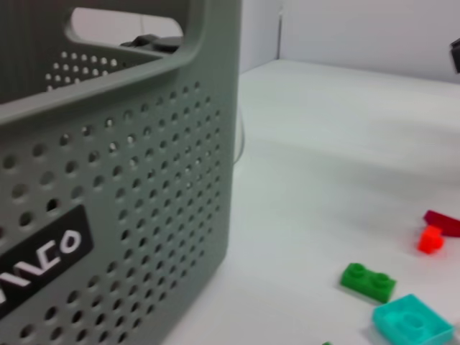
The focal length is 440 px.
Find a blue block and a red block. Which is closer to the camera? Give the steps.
Blue block: pixel (405, 320), depth ≈ 25.3 cm
Red block: pixel (432, 241), depth ≈ 32.2 cm
Comparison: 25.3 < 32.2
Answer: blue block
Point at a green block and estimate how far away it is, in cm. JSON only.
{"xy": [376, 285], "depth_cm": 28.0}
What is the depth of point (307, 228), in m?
0.353
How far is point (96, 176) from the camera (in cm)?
16.2
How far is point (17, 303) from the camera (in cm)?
14.5
